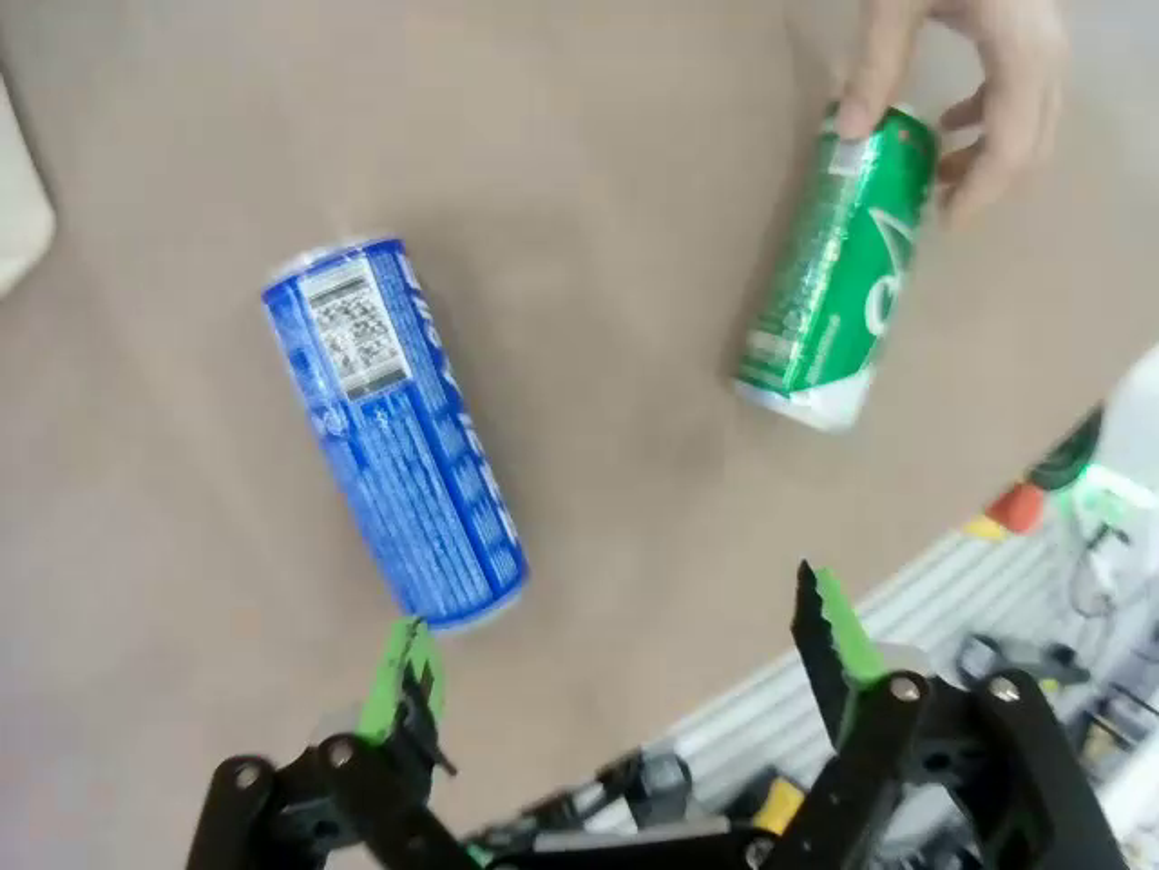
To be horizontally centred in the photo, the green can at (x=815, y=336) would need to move left.
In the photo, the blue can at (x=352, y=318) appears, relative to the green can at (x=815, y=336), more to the left.
